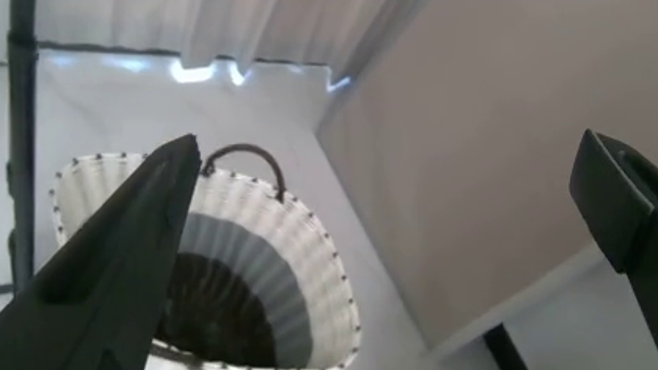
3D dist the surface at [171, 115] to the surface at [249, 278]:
2.2 ft
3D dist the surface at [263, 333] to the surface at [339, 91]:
3.4 ft
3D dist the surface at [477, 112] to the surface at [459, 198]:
0.7 ft
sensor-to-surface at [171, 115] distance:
4.9 ft
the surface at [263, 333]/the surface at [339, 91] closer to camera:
The surface at [263, 333]
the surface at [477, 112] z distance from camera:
4.1 ft
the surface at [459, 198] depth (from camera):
4.2 ft
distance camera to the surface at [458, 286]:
4.3 ft
